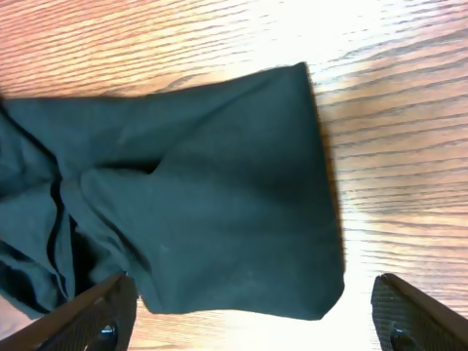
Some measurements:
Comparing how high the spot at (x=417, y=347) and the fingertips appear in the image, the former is lower.
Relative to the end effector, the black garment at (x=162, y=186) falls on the left.
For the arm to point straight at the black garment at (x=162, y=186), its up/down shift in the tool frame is 4.2 cm down.
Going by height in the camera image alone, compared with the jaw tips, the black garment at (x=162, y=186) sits higher.
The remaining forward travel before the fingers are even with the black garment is 15.1 cm.
